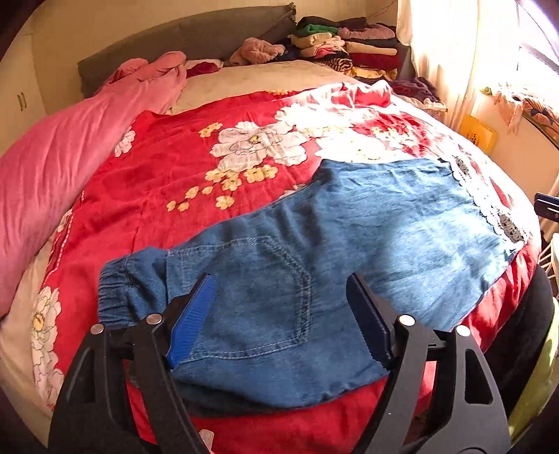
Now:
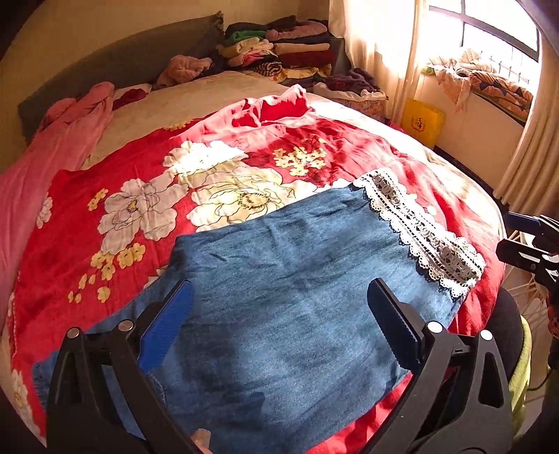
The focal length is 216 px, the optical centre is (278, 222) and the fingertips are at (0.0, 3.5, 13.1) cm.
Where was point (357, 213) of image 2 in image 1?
[445, 178]
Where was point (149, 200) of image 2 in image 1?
[272, 138]
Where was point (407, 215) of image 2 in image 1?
[477, 188]
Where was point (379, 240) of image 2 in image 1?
[461, 197]
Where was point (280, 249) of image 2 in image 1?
[401, 185]
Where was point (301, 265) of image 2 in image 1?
[418, 197]
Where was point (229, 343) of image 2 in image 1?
[377, 239]
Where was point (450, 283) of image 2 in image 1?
[507, 240]
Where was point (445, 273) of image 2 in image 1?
[503, 232]
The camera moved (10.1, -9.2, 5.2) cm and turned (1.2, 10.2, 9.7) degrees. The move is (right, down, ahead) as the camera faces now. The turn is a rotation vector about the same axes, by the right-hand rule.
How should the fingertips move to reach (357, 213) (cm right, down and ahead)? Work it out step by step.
In image 1: (445, 178)
Lens distortion: too large to triangulate
Estimated depth ≈ 24.5 cm
Right of the camera ≈ 9.4 cm
Down from the camera ≈ -1.1 cm
Offset = (right, down, depth) - fingertips = (9.4, -1.1, 24.5) - (0.0, 3.5, 13.1) = (9.4, -4.6, 11.4) cm
Between the fingers? no
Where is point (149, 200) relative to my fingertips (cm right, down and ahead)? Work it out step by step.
In image 1: (272, 138)
Lens distortion: too large to triangulate
Estimated depth ≈ 28.5 cm
Right of the camera ≈ -19.6 cm
Down from the camera ≈ -3.3 cm
Offset = (right, down, depth) - fingertips = (-19.6, -3.3, 28.5) - (0.0, 3.5, 13.1) = (-19.6, -6.8, 15.4) cm
Between the fingers? no
